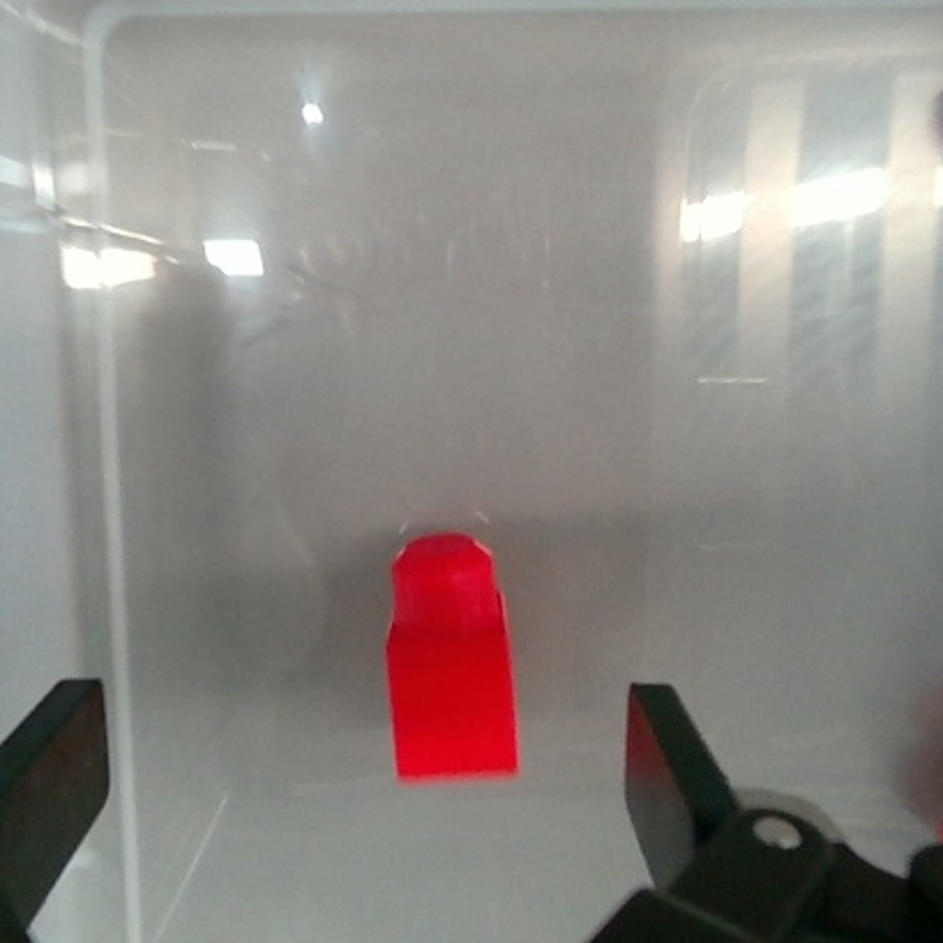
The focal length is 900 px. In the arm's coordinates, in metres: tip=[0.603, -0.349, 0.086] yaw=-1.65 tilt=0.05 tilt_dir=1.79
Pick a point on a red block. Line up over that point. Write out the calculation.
Red block: at (448, 653)
Where the gripper would land: (391, 629)
Gap right in the picture ≈ 0.014 m
Gap up in the picture ≈ -0.005 m
Picture right, in the arm's axes = (cos(yaw), sin(yaw)) = (cos(-1.65), sin(-1.65)) = (-0.079, -0.997)
Picture up, in the arm's axes = (-sin(yaw), cos(yaw)) = (0.997, -0.079)
Move = gap right × picture right + gap up × picture up = 0.014 × (-0.079, -0.997) + (-0.005) × (0.997, -0.079) = (-0.006, -0.014) m
New position = tip + move = (0.603, -0.349) + (-0.006, -0.014) = (0.597, -0.363) m
Distance to move = √((-0.006)² + (-0.014)²) = 0.015 m
Already lined up (within 0.02 m)? 0.015 < 0.02, so yes
